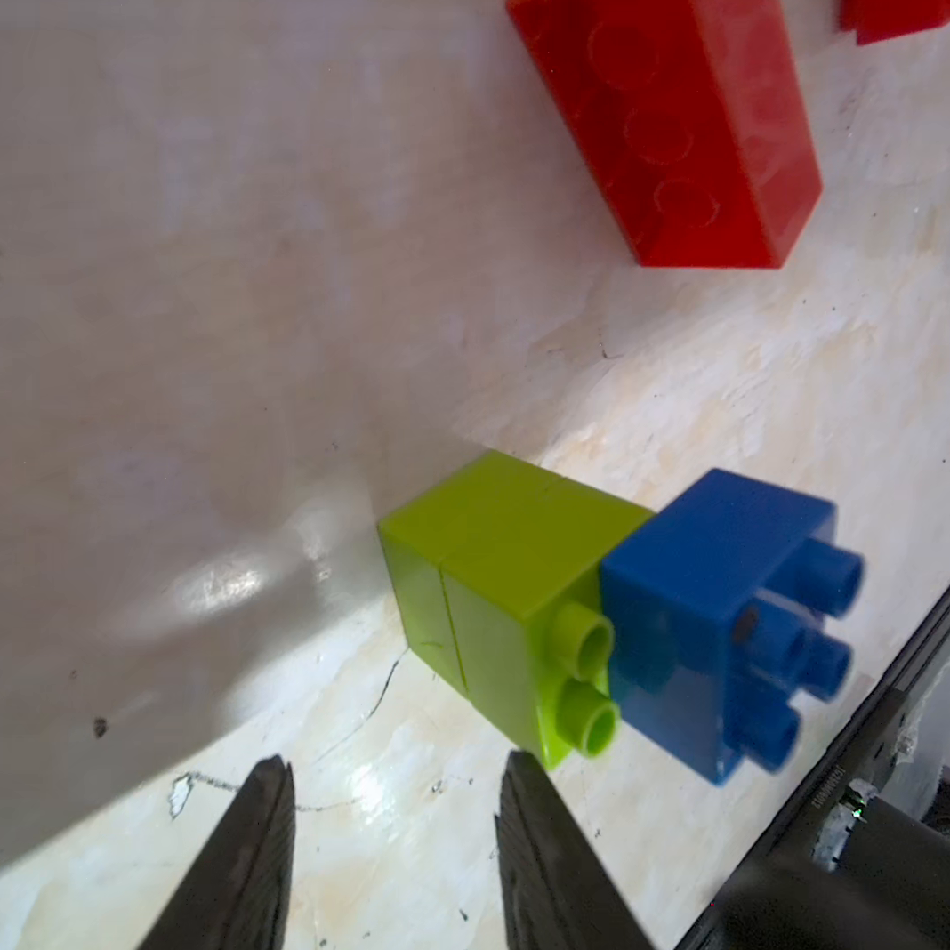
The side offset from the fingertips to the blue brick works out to 4.7 centimeters right.
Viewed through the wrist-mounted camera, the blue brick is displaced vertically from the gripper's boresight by 3.6 centimeters up.
